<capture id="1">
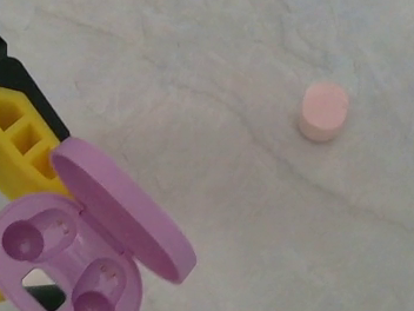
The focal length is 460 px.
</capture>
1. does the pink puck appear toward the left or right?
right
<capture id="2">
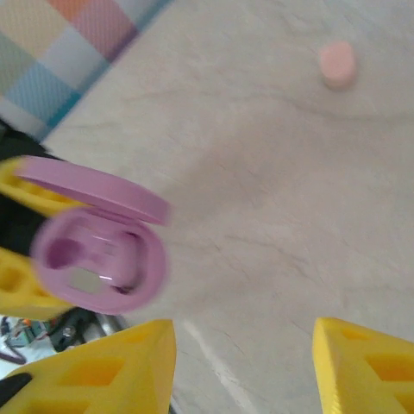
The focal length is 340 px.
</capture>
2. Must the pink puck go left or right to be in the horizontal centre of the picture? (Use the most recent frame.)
left
